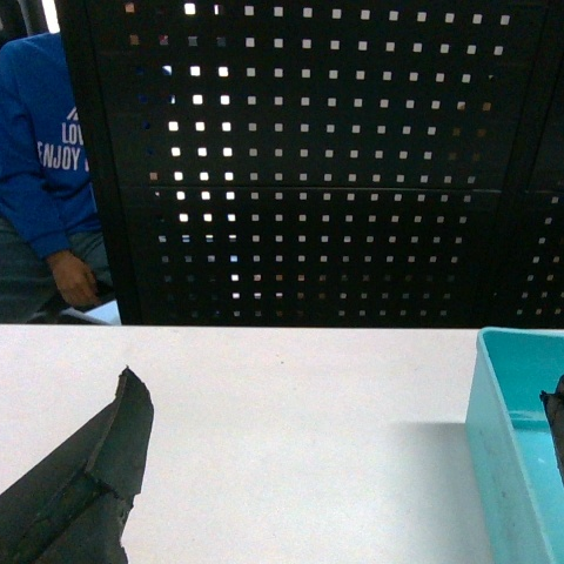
the royal-blue crate distance along gripper axis: 13 centimetres
required lateral move for the royal-blue crate: right
